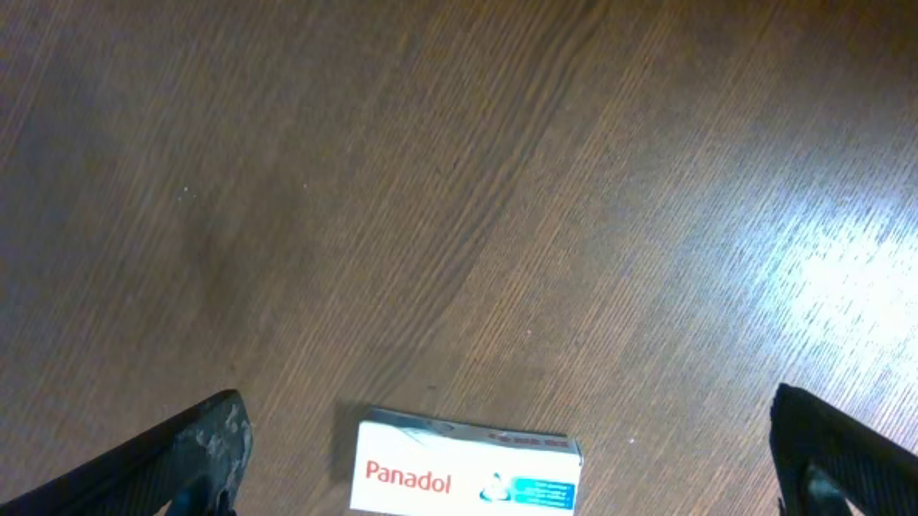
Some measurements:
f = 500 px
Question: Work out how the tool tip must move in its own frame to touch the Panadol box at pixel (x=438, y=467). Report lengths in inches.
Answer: Head 1.1 inches left, 6.0 inches down and 4.7 inches forward.

